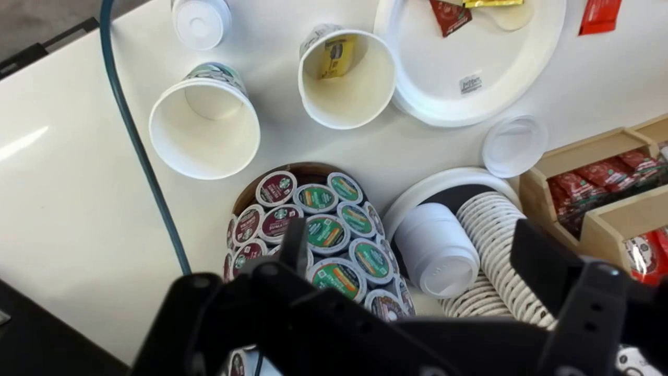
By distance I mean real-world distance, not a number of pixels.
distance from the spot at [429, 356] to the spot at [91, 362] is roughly 25.9 inches
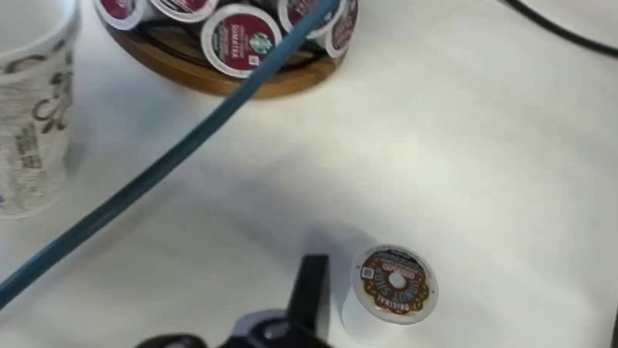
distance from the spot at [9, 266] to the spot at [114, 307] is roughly 2.2 inches
